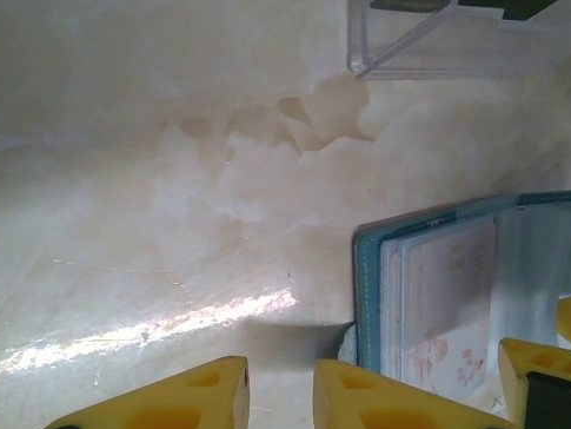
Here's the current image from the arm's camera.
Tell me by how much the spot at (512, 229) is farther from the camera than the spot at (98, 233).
0.087 metres
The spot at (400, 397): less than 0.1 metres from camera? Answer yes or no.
Yes
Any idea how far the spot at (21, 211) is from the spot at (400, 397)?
0.114 metres
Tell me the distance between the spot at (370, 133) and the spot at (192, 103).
0.074 metres
